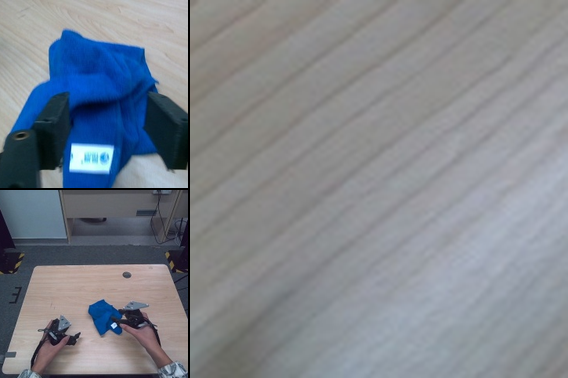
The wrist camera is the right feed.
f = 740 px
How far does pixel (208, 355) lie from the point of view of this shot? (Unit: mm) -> It's about 122 millimetres away.
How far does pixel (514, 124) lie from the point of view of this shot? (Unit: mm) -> It's about 138 millimetres away.
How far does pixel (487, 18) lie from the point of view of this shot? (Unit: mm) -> It's about 149 millimetres away.
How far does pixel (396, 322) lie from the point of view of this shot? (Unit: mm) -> It's about 123 millimetres away.
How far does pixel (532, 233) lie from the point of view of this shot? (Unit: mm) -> It's about 128 millimetres away.
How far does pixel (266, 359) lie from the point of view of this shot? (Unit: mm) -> It's about 121 millimetres away.
